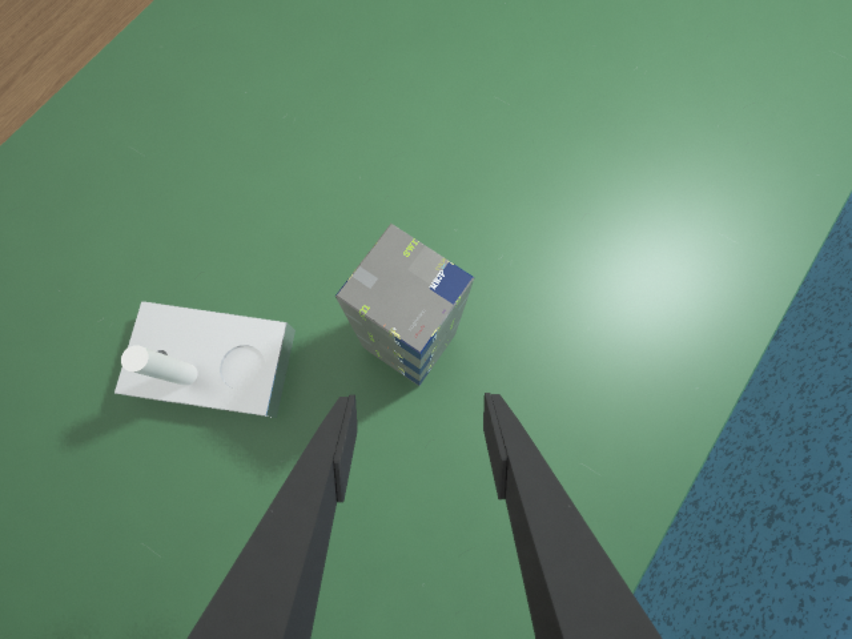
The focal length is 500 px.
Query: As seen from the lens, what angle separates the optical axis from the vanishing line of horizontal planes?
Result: 76 deg.
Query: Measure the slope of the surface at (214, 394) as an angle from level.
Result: 0 deg.
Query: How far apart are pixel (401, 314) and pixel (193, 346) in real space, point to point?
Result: 7 inches.
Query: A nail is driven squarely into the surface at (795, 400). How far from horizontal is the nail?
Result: 0 deg.
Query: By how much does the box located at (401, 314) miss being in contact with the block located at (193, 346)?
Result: 2 inches.
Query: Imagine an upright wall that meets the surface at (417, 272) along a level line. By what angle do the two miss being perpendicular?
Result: 0 deg.
